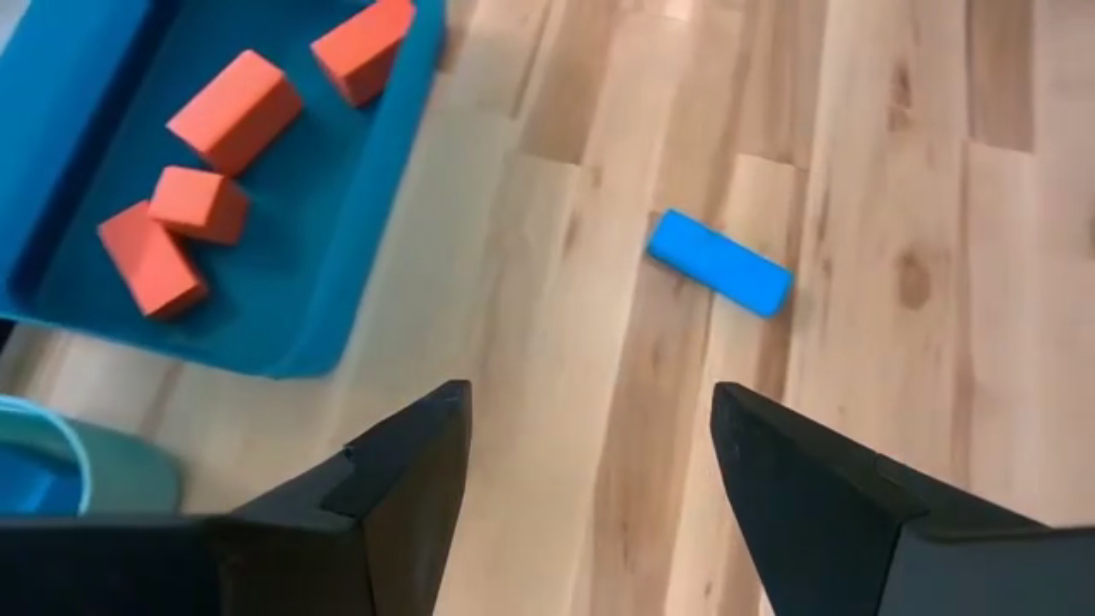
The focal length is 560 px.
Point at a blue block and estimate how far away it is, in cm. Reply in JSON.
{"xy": [712, 259], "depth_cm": 29.4}
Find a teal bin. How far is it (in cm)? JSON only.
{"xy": [127, 473], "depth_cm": 22.2}
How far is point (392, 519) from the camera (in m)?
0.07
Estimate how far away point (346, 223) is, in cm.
24.3
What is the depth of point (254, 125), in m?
0.30
